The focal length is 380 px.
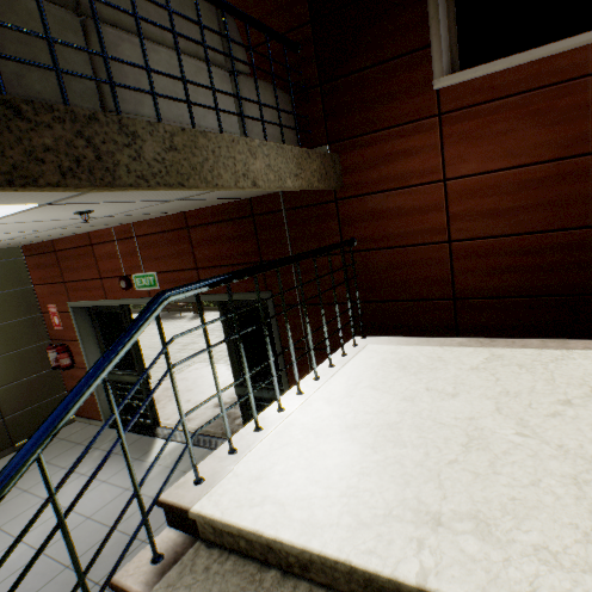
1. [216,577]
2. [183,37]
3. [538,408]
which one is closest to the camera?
[216,577]

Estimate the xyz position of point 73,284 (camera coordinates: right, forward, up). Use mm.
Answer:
(-3501, 6362, 169)

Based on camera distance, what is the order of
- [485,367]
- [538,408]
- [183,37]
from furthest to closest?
[485,367] → [183,37] → [538,408]

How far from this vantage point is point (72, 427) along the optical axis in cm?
719

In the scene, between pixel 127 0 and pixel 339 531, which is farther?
pixel 127 0

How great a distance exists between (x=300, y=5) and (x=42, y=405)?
7290mm

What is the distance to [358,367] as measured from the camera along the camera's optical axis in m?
3.05

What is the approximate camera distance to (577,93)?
2.48 metres

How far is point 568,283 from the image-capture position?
275cm

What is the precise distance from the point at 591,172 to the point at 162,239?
4.48m

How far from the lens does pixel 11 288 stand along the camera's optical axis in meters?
6.76

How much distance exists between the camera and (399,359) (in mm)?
3043

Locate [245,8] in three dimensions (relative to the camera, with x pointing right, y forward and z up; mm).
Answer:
(-454, 3652, 2657)

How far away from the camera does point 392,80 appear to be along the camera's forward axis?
310cm

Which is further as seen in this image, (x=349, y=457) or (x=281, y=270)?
(x=281, y=270)

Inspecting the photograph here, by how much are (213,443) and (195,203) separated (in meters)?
3.61

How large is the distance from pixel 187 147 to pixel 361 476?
1.84 meters

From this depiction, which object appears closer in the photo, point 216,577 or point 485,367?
point 216,577

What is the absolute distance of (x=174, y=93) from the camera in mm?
2417

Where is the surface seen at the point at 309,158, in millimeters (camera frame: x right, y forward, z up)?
(120, 3045, 1086)

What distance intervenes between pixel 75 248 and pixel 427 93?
5415 mm

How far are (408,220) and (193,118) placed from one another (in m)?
1.88

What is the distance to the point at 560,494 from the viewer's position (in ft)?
4.64
